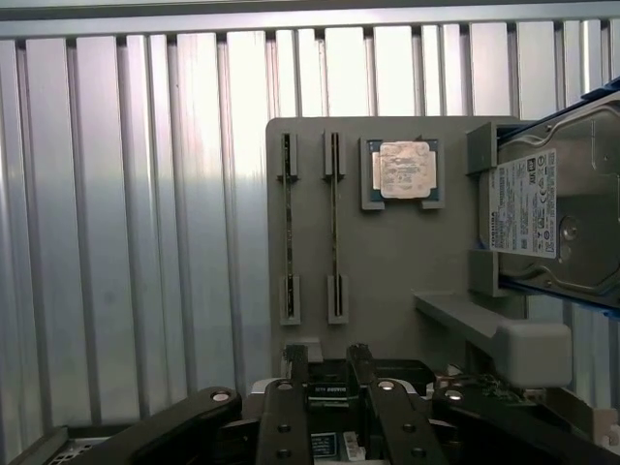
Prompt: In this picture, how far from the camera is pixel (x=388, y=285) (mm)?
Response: 303 mm.

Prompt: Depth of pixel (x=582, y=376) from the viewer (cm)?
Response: 32.1 cm.

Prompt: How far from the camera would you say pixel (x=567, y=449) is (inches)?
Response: 3.0 in.

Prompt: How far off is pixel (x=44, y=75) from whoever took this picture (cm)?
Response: 30.2 cm.

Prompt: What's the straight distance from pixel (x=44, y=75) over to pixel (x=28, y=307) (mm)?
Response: 187 mm.

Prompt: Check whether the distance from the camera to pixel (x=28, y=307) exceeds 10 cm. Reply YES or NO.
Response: YES.

